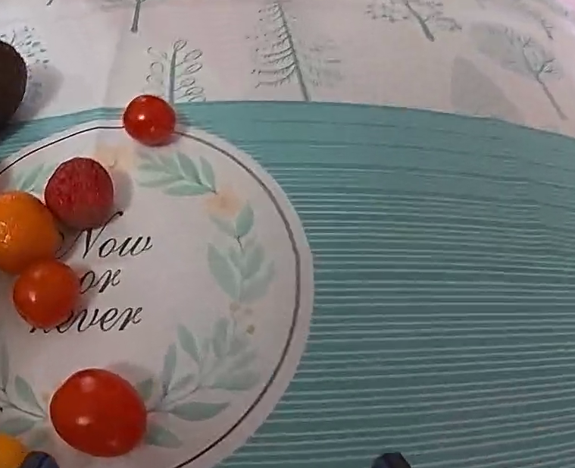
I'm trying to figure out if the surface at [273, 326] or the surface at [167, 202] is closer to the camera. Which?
surface at [273, 326]
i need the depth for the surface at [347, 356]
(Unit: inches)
7.6
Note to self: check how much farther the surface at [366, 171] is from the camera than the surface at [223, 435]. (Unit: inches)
3.2
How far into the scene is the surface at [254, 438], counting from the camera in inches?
6.7
